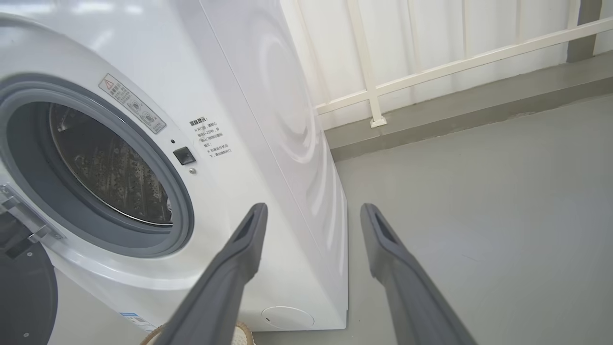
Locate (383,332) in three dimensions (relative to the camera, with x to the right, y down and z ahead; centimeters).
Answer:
(14.4, 30.2, 42.6)

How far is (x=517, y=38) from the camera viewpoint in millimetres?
751

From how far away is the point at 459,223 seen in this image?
0.55 meters

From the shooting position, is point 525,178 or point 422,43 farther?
point 422,43

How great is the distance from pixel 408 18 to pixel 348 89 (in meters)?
0.30

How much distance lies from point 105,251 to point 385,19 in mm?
992

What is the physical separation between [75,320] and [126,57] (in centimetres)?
101.4

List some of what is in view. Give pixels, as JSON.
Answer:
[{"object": "washing machine door", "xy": [21, 296]}, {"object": "metal hinge", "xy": [23, 221]}]

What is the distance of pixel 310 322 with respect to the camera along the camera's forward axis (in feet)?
1.41

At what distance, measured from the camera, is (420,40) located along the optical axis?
81.6 centimetres

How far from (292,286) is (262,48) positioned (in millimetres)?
362

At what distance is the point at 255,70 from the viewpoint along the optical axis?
30.4 centimetres

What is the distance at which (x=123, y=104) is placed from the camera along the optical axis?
249 millimetres

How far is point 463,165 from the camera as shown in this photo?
70.1 cm

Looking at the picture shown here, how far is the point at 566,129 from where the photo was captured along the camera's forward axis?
0.66 m

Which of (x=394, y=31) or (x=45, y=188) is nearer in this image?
(x=45, y=188)

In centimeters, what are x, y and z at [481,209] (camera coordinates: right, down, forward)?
(42.3, 9.8, 55.6)
